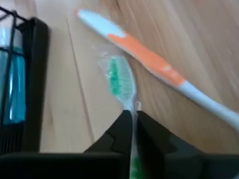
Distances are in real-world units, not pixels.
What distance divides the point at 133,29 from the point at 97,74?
0.129 feet

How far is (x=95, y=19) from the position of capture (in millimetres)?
125

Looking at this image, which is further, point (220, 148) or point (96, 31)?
point (96, 31)

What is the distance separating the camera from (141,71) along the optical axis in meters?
0.11

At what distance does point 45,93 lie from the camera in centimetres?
15.6

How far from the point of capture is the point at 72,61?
0.464 feet

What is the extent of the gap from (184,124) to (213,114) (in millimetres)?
14

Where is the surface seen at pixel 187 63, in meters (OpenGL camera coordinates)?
(0.035, 0.014, -0.091)

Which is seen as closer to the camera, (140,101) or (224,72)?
(224,72)

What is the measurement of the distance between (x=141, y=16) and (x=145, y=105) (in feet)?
0.18

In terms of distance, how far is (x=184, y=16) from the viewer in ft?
0.31

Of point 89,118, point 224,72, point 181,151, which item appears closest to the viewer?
point 181,151

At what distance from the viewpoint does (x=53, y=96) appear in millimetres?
149

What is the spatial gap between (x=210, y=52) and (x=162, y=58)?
0.02 m

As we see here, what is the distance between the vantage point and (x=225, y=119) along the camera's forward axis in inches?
3.05

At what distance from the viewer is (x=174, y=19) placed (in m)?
0.10

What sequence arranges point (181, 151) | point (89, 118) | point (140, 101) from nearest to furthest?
point (181, 151) < point (140, 101) < point (89, 118)

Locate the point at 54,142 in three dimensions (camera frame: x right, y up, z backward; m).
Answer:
(-0.053, -0.043, -0.141)

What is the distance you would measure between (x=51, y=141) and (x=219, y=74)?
5.10 inches

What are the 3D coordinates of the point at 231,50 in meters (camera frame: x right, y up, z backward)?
(0.052, 0.018, -0.081)

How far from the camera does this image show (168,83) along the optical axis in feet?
0.30

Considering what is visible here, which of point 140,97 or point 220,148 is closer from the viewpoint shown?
point 220,148
